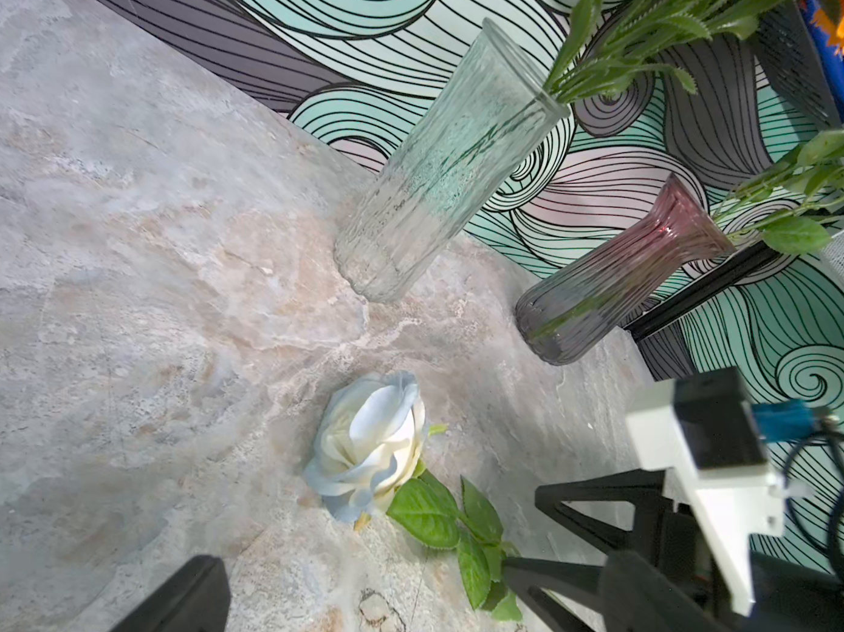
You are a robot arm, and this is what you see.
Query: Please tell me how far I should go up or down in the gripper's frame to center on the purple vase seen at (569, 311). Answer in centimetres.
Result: Down by 9.9 cm
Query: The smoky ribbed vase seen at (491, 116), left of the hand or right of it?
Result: Right
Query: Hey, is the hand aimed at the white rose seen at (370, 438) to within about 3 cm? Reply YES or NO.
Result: NO
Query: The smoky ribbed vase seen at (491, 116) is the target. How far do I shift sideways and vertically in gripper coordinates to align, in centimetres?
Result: Right by 5.1 cm / up by 9.1 cm
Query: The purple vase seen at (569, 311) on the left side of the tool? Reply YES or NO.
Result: NO
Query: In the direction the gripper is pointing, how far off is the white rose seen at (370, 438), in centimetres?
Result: 11.5 cm
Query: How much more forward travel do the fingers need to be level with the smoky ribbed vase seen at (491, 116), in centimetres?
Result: 23.4 cm
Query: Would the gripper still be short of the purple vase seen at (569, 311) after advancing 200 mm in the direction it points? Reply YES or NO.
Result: YES
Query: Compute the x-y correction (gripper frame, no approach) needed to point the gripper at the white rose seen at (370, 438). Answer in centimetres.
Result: Left by 2.4 cm / down by 5.6 cm
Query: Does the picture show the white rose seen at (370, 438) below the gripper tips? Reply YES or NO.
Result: NO
